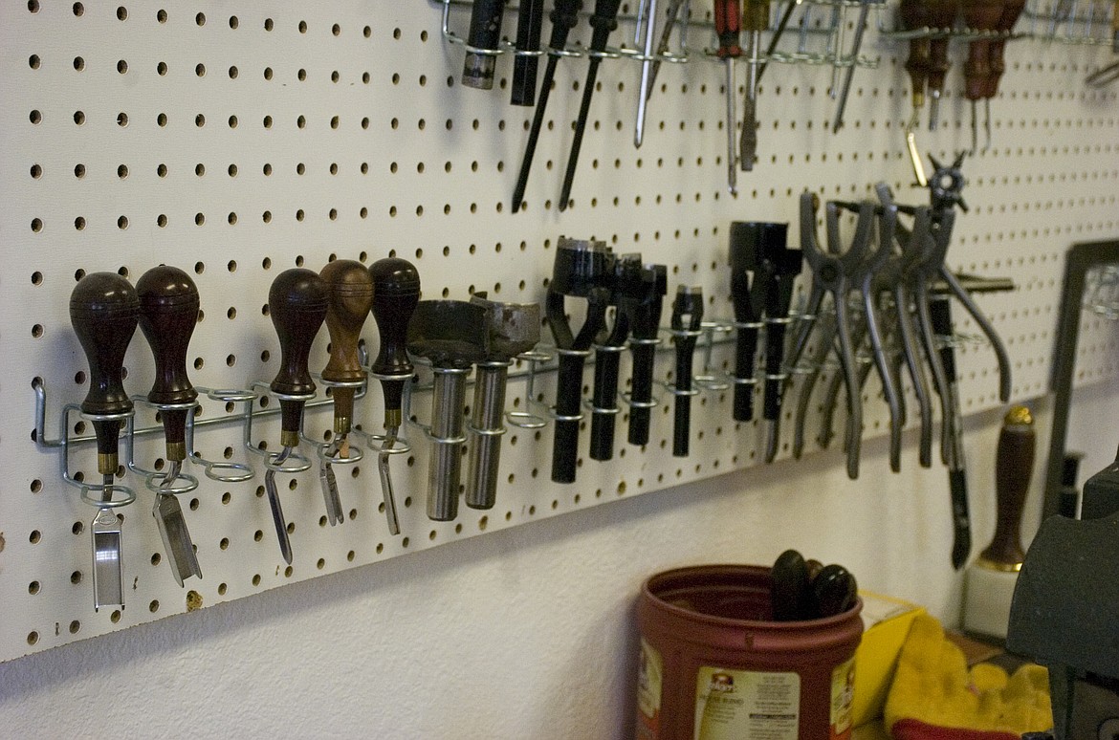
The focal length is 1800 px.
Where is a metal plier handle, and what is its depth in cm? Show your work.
Pixel: (837, 286)
Opposite edges: (830, 204), (853, 478)
Size in the image = sqrt((853 - 830)^2 + (478 - 204)^2) = 275 px
Actual size ≈ 19.4 cm
Distance from the camera = focal length * actual size / size in the image = 1800 * 19.4 / 275 = 127.0 cm
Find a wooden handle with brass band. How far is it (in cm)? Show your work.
Pixel: (170, 345)
Opposite edges: (165, 265), (177, 460)
Size in the image = sqrt((177 - 165)^2 + (460 - 265)^2) = 195 px
Actual size ≈ 9.7 cm
Distance from the camera = focal length * actual size / size in the image = 1800 * 9.7 / 195 = 89.5 cm
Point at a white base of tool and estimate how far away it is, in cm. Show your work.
Pixel: (987, 598)
Opposite edges: (986, 634), (989, 563)
Size in the image = sqrt((989 - 986)^2 + (634 - 563)^2) = 71 px
Actual size ≈ 6.2 cm
Distance from the camera = focal length * actual size / size in the image = 1800 * 6.2 / 71 = 157.2 cm
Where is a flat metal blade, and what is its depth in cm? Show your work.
Pixel: (106, 560)
Opposite edges: (105, 508), (107, 605)
Size in the image = sqrt((107 - 105)^2 + (605 - 508)^2) = 97 px
Actual size ≈ 5.0 cm
Distance from the camera = focal length * actual size / size in the image = 1800 * 5.0 / 97 = 92.8 cm
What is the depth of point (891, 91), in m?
1.369
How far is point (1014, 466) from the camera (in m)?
1.508
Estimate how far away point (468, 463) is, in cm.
107.9
